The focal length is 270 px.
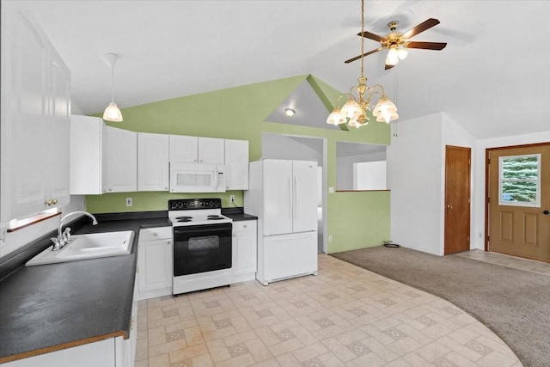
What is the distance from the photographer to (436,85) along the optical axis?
426 cm

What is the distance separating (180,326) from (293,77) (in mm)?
3985

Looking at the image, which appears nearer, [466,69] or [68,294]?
[68,294]

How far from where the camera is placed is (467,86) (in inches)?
161

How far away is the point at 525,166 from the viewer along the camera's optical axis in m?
4.86

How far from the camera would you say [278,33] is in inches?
107

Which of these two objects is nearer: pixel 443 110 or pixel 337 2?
pixel 337 2

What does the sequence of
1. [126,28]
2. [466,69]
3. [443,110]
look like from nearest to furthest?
[126,28] < [466,69] < [443,110]

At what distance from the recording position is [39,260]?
1746mm

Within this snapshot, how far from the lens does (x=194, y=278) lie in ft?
10.9

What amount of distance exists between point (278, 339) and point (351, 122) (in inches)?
81.8

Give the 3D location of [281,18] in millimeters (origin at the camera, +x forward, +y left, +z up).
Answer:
(2439, -59, 1503)

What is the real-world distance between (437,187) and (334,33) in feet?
11.3

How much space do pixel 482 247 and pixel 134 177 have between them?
6454 mm

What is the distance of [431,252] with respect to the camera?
5.04m

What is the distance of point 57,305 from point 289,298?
2483 millimetres

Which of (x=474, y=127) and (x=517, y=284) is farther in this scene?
(x=474, y=127)

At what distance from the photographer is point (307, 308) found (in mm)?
2959

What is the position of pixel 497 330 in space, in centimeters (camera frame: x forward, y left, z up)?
(251, -208, -138)

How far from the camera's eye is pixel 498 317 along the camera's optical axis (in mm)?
2742

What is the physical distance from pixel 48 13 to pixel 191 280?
111 inches

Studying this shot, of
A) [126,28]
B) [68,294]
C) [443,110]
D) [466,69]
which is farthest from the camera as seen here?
[443,110]

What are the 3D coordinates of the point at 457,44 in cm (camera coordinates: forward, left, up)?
(334, -228, 173)
